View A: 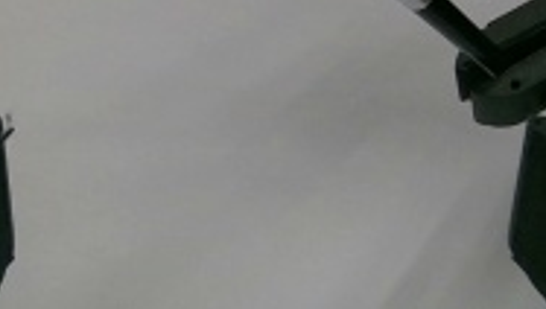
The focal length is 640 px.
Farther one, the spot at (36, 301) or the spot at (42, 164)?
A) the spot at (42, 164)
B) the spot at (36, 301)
A)
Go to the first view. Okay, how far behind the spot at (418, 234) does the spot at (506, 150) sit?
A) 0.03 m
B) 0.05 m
B)
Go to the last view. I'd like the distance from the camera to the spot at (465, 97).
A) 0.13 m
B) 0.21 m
B)
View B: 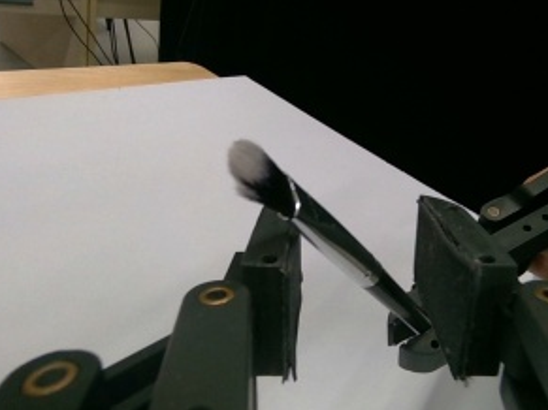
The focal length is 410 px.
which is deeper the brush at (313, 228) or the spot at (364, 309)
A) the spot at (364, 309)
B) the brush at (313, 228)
A)
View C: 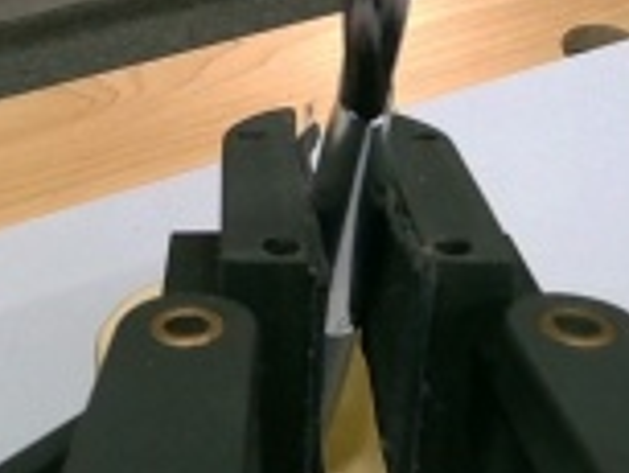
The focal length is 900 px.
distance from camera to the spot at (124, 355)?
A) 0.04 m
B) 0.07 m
B)
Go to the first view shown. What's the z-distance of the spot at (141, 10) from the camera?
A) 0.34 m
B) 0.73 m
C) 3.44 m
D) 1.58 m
A)
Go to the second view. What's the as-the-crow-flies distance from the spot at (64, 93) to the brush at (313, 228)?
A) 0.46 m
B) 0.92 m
A)
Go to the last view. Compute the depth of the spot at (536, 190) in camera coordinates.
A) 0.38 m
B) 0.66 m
A)
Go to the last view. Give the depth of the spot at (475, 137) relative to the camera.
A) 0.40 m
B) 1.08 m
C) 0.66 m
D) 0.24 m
A)
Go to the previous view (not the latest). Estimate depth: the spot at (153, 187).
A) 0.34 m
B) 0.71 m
A)
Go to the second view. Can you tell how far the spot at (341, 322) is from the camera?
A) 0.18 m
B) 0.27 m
B)
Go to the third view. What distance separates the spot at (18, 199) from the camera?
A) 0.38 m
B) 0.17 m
A)
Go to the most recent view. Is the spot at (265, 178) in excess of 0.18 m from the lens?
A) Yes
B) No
B)
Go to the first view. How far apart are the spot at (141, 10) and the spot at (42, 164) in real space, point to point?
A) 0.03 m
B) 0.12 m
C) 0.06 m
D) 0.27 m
B)
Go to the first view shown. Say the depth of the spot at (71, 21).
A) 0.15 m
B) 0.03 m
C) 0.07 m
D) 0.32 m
D)
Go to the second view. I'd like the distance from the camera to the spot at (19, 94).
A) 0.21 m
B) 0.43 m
B)
